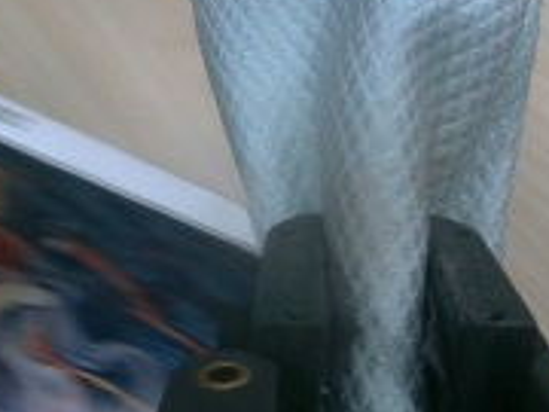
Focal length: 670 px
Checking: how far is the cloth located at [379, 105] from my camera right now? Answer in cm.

8.6 centimeters

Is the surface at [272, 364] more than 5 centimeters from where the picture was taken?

yes

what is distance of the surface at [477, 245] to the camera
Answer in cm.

8.7 centimeters

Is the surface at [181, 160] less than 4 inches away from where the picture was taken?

no

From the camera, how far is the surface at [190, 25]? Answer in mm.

250 millimeters

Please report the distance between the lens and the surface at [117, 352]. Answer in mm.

179 millimeters

